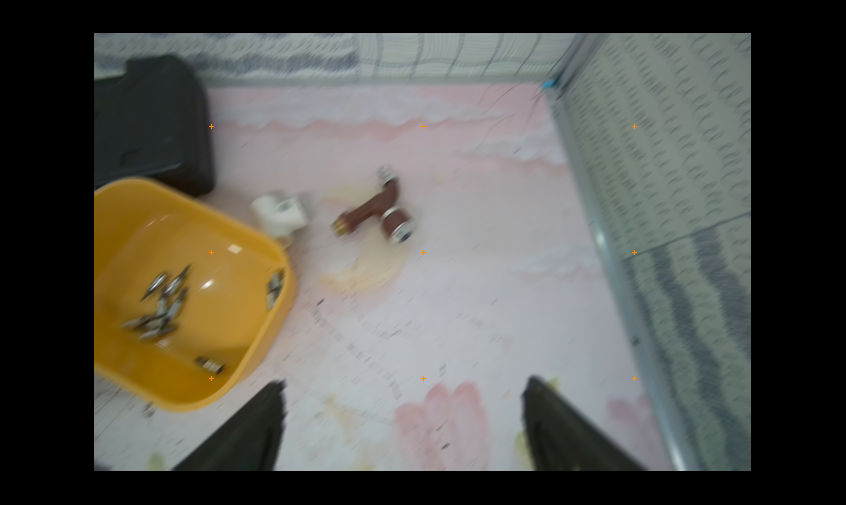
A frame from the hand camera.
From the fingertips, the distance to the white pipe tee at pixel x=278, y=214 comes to 28cm.
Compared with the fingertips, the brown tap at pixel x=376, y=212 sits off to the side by 4cm to the left.
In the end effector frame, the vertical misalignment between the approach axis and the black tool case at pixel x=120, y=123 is 8cm up.
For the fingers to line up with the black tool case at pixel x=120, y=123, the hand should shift 34cm to the left.
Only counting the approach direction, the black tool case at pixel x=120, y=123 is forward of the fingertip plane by 27cm.
